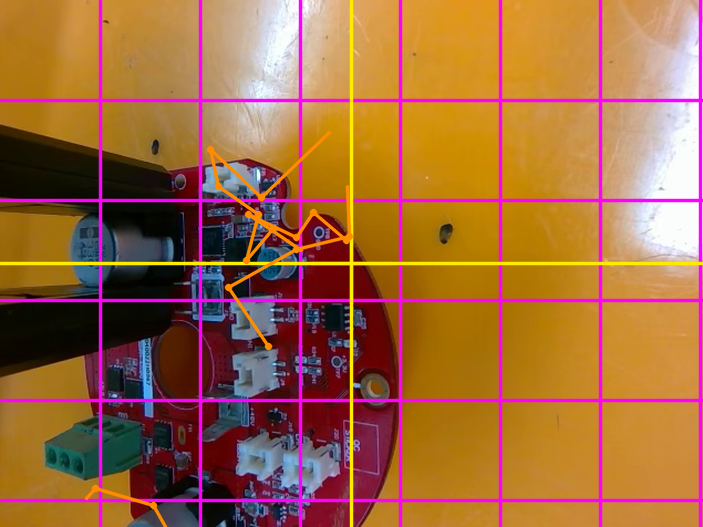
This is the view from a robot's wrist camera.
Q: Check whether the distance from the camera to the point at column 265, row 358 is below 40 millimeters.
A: nope
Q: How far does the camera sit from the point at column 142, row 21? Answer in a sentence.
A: The depth of the point at column 142, row 21 is 120 millimeters.
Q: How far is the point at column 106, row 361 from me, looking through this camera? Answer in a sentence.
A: From the viewpoint of this photo, the point at column 106, row 361 is 110 millimeters away.
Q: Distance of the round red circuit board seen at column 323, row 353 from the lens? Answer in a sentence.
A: The round red circuit board seen at column 323, row 353 has a depth from the camera of 83 millimeters.
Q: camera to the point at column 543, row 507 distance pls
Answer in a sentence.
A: From the lens, the point at column 543, row 507 is about 83 millimeters away.
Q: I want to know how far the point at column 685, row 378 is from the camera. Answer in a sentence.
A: From where the picture was taken, the point at column 685, row 378 is about 72 millimeters away.
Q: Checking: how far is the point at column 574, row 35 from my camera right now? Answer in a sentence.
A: From the lens, the point at column 574, row 35 is about 76 millimeters away.
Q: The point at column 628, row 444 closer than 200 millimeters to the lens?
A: yep
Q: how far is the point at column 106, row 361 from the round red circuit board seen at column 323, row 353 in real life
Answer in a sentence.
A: Between the round red circuit board seen at column 323, row 353 and the point at column 106, row 361, the distance is 62 millimeters.
